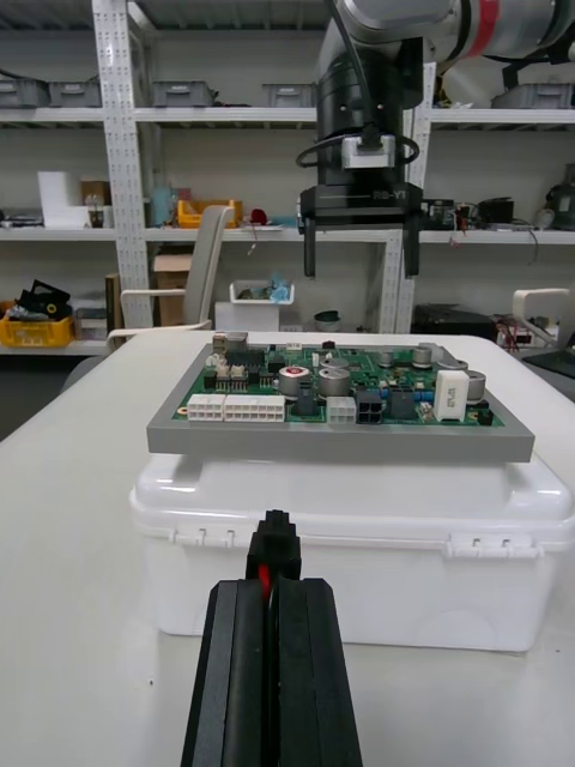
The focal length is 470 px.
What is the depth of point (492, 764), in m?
0.22
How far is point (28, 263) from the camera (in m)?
2.91
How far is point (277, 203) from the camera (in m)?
2.86
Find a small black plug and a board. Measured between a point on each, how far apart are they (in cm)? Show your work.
Small black plug: at (272, 554), depth ≈ 12.0 cm
Board: at (343, 400), depth ≈ 24.9 cm
Difference in the image plane ≈ 4.8 cm
Depth difference = 24.9 − 12.0 = 12.9 cm
Distance = √(difference in the image plane² + depth difference²) = √(4.8² + 12.9²) = 13.8 cm
